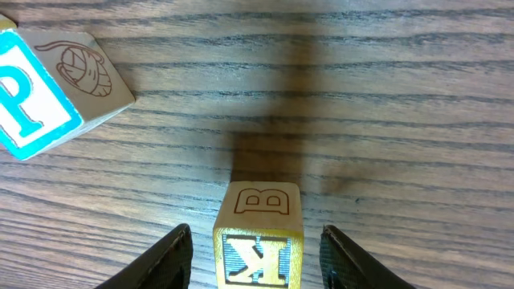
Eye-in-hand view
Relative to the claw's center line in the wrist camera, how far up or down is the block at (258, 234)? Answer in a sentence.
The end-effector-frame vertical offset from the gripper line to the block at (258, 234) comes out to 0.013m up.
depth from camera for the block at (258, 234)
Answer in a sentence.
Seen from the camera, the block at (258, 234) lies at a depth of 0.080m.
